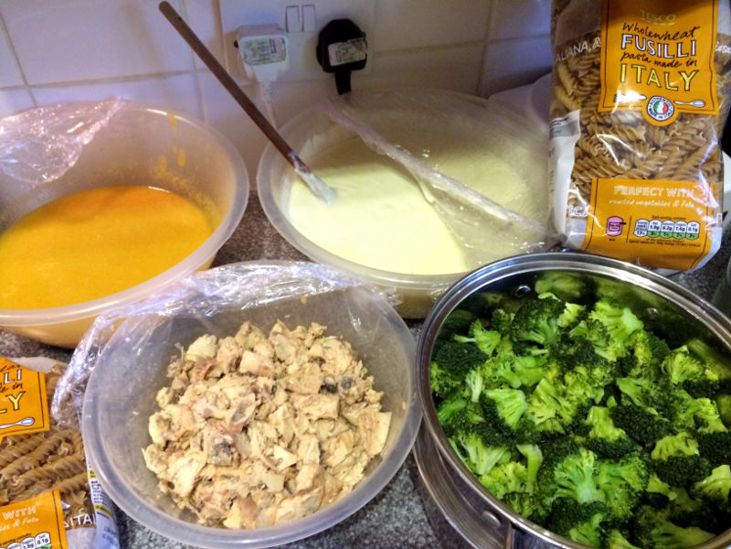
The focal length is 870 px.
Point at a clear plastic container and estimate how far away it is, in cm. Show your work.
Location: (426, 132)
Edge pixels: (261, 206), (544, 140)
Size in the image = √((544 − 261)² + (206 − 140)²) = 291 px
Real size ≈ 28.0 cm
Distance from the camera = focal length × real size / size in the image = 870 × 28.0 / 291 = 83.7 cm
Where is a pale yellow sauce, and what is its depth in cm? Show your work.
Location: (402, 207)
Edge pixels: (289, 210), (548, 201)
Size in the image = √((548 − 289)² + (210 − 201)²) = 259 px
Real size ≈ 24.3 cm
Distance from the camera = focal length × real size / size in the image = 870 × 24.3 / 259 = 81.6 cm
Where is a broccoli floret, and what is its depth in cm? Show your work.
Location: (622, 484)
Edge pixels: (618, 519), (627, 456)
Size in the image = √((627 − 618)² + (519 − 456)²) = 64 px
Real size ≈ 4.6 cm
Distance from the camera = focal length × real size / size in the image = 870 × 4.6 / 64 = 62.5 cm
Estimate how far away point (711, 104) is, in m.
0.700
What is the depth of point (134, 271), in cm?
77.4
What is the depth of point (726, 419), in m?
0.660
